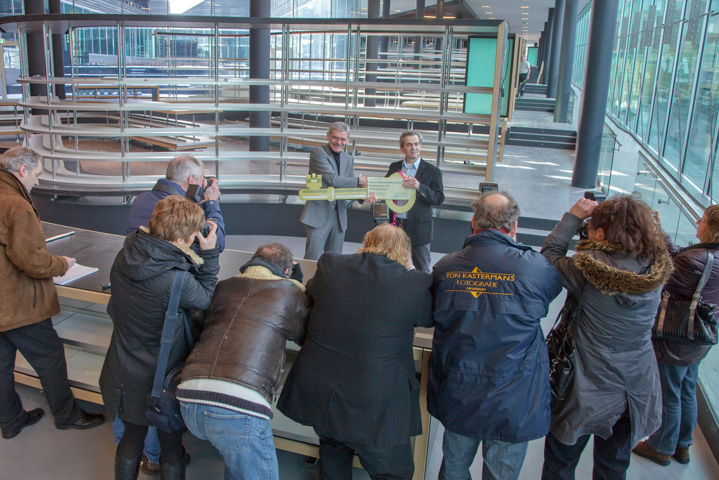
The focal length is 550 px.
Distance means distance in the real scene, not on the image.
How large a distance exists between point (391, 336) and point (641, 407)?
103 centimetres

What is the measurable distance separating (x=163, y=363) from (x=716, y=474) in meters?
2.72

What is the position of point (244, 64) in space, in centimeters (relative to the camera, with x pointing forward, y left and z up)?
(1611, 337, 512)

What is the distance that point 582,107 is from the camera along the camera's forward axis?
8.77 metres

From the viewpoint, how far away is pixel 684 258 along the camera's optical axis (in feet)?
7.89

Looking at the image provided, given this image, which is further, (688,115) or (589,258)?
(688,115)

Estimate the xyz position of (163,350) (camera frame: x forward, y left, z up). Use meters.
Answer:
(2.12, 0.75, -0.43)

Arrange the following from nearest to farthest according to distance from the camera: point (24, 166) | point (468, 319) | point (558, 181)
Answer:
point (468, 319), point (24, 166), point (558, 181)

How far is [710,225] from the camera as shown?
7.95 ft

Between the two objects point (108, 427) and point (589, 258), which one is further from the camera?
point (108, 427)

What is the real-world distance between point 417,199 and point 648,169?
113 inches

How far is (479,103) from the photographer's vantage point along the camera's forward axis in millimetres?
6041

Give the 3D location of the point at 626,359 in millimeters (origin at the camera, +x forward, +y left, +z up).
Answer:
(2142, -1028, -459)

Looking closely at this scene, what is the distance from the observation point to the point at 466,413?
2.09 metres

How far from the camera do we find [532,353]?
209 centimetres

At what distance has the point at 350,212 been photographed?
20.5 ft

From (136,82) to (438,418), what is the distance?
16.1 feet

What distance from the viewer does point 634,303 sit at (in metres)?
2.06

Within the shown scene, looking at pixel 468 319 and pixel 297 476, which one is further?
pixel 297 476

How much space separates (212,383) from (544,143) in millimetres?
12212

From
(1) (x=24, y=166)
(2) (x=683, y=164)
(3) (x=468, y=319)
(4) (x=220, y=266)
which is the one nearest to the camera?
(3) (x=468, y=319)

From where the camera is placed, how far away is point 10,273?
8.49 feet

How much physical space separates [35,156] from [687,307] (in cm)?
309
